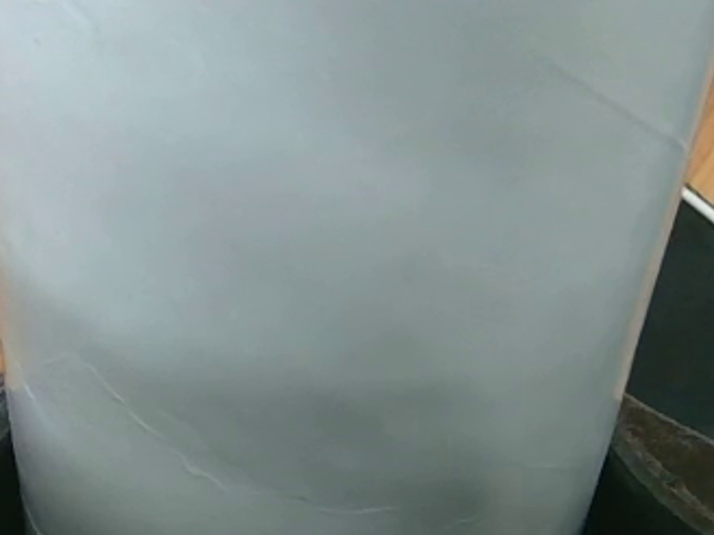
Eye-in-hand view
Who's farther from the camera here, the tube seen at (353, 140) or pixel (645, 275)? Return JSON.
=> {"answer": "pixel (645, 275)"}
What's the distance to pixel (510, 231) from the camera position? Give it in m. A rough figure will do. Return JSON.
=> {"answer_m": 0.07}
Work out how far pixel (331, 477) is from the camera's viewpoint. Give it in m. A rough figure will do. Return JSON.
=> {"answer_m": 0.07}
Out of pixel (25, 179) and pixel (27, 531), which one is the farther away? Return JSON.
=> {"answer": "pixel (27, 531)"}
